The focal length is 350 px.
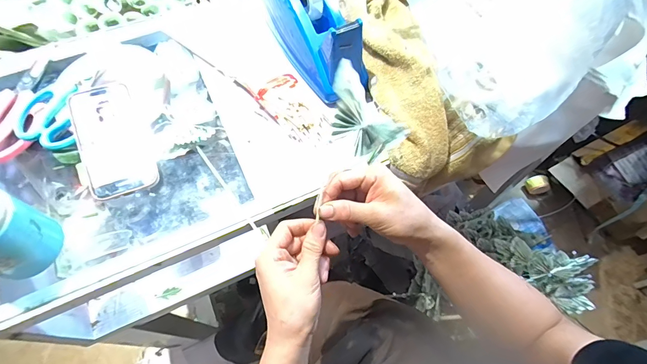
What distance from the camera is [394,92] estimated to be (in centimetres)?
45.8

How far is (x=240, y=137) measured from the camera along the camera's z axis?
1.480 feet

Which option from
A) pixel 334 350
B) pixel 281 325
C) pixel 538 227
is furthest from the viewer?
pixel 538 227

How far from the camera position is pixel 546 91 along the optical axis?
46.8cm

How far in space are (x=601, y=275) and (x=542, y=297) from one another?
1041mm

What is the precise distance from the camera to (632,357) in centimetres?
27.5

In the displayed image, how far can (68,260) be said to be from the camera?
0.481 metres

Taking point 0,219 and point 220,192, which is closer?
point 0,219

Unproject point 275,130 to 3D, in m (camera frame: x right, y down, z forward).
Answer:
(-0.063, -0.067, 0.456)

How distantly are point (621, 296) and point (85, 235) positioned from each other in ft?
4.753

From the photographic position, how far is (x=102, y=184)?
40.3 centimetres

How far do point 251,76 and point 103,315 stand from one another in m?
0.407

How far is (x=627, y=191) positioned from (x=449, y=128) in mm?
978

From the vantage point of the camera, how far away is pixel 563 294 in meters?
0.712

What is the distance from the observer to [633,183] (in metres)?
1.072

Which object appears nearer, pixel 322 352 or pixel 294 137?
pixel 294 137

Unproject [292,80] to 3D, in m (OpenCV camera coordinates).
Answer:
(-0.042, -0.140, 0.481)

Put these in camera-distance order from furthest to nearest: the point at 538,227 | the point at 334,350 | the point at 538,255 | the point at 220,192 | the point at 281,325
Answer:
the point at 538,227 > the point at 538,255 > the point at 334,350 > the point at 220,192 > the point at 281,325

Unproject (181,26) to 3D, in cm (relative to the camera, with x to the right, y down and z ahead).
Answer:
(-23.2, -25.3, 56.9)

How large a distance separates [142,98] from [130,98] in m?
0.013

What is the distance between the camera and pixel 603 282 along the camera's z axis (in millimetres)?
1130

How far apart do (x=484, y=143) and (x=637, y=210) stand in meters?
0.957

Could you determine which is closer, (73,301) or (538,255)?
(73,301)
